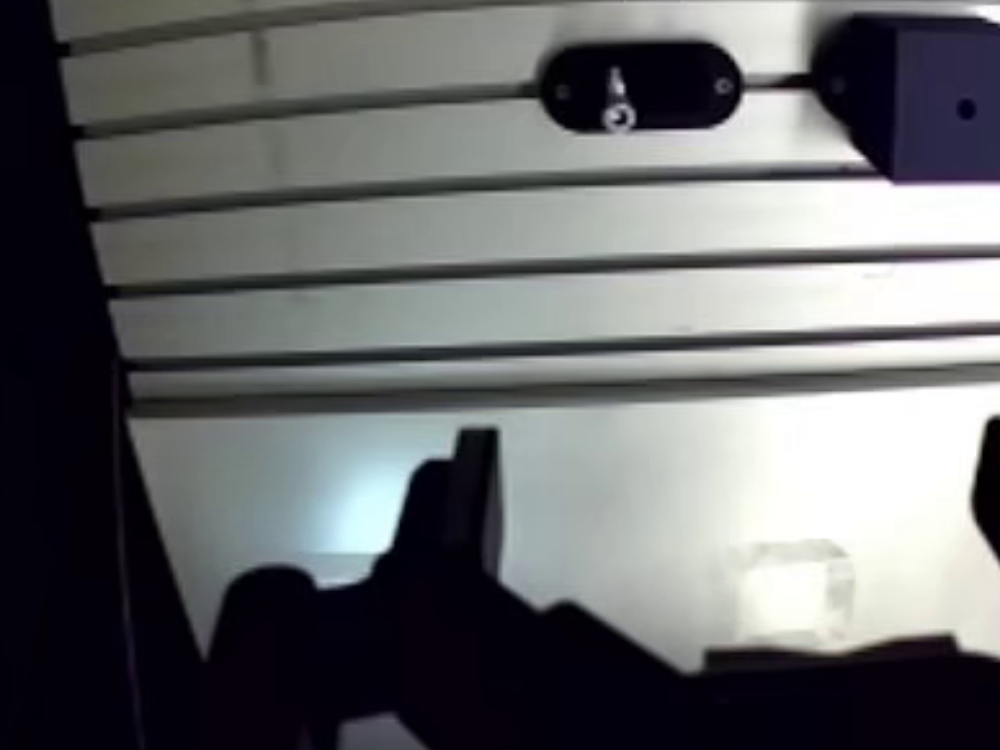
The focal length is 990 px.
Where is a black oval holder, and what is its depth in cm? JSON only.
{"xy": [635, 91], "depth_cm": 49.0}
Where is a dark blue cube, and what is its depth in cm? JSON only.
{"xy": [939, 94], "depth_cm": 43.6}
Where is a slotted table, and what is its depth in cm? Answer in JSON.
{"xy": [514, 302], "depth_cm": 55.9}
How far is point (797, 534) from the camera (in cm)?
61.3
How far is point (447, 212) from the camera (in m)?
0.54
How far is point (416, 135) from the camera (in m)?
0.52
